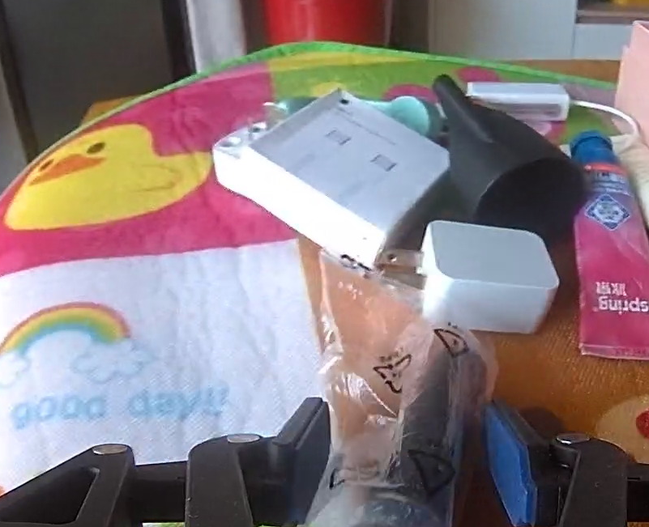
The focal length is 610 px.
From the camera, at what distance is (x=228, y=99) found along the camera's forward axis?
0.383 m

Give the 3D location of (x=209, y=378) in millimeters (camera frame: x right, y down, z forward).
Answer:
(-39, 38, 197)

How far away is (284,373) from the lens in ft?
0.650

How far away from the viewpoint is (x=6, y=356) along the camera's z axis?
0.205 meters

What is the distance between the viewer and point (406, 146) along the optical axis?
0.834 ft

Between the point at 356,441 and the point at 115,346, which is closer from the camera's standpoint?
the point at 356,441

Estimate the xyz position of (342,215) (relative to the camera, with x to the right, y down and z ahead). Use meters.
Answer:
(0.007, -0.018, 0.226)

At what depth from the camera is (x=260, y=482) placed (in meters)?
0.096

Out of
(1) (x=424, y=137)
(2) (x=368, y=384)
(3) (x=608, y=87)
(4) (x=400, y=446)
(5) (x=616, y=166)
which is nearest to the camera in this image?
(4) (x=400, y=446)

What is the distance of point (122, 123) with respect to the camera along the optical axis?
368 millimetres

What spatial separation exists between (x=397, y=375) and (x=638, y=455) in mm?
80

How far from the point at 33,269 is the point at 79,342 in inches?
2.46

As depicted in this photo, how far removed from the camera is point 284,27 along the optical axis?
1.073m

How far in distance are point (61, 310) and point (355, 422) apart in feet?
0.456

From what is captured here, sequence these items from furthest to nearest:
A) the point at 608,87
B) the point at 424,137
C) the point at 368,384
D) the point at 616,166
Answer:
1. the point at 608,87
2. the point at 424,137
3. the point at 616,166
4. the point at 368,384

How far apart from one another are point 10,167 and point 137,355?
3.683 feet

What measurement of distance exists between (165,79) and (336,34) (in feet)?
1.102

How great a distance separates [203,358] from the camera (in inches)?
8.08

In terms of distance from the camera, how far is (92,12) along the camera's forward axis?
1002 mm

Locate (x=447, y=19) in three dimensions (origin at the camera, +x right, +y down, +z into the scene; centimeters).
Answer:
(32.3, -67.1, 154.1)

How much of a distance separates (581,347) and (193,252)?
0.159 meters

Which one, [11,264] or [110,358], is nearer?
[110,358]

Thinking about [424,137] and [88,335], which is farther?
[424,137]
